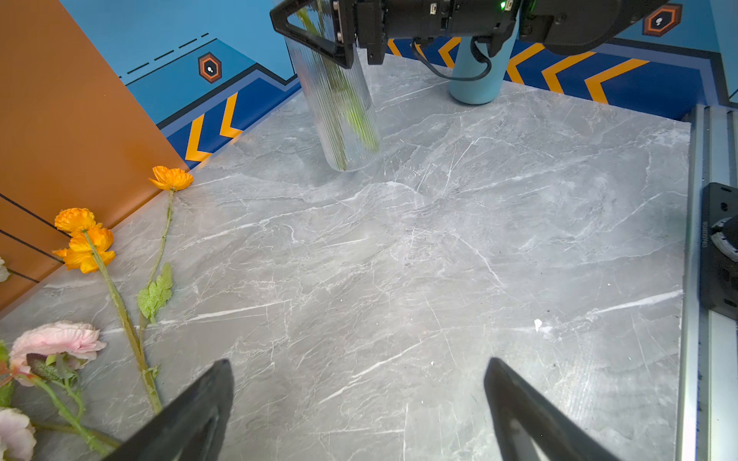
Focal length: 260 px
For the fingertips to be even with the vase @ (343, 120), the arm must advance 282 mm.
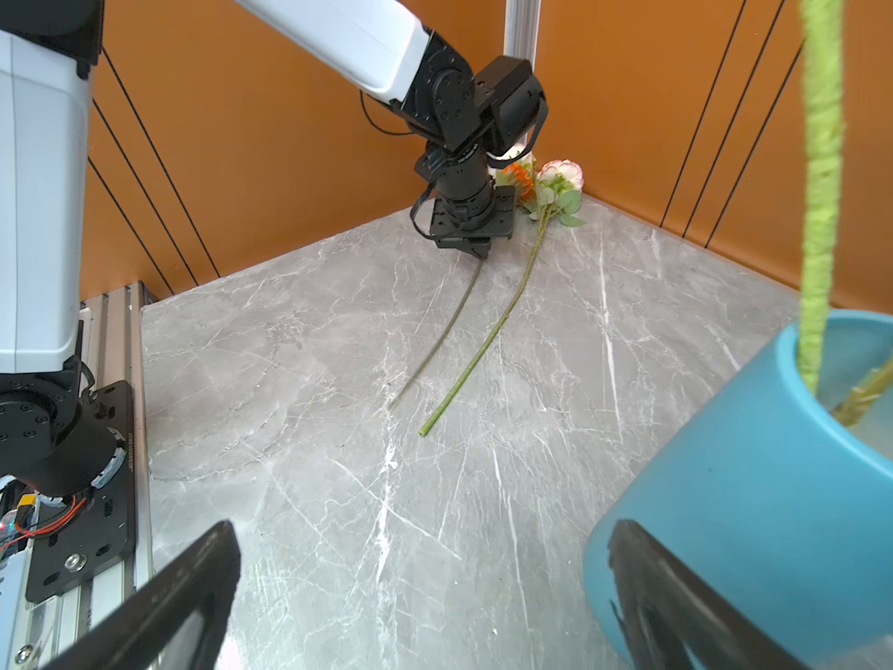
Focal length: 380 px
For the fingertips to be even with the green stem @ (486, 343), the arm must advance 312 mm.
